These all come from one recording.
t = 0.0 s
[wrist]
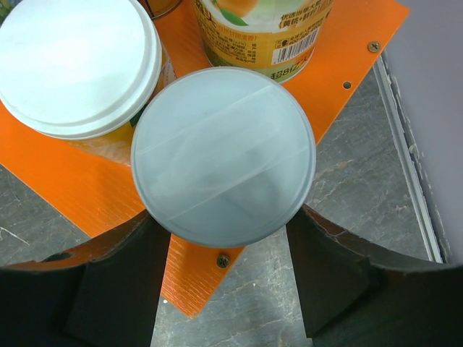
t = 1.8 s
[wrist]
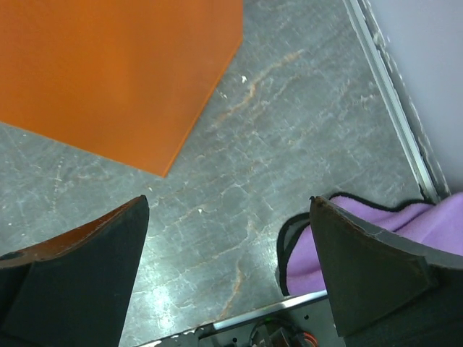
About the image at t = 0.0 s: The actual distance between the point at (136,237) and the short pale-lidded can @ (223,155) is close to 41 mm.
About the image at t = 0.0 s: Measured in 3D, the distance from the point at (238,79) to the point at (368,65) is 118 mm.
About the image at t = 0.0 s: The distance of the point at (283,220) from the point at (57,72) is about 100 mm.
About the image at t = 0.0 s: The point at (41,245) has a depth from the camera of 515 mm.
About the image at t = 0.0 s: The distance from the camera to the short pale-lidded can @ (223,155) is 101 mm.
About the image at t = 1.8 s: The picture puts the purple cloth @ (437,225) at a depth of 355 mm.
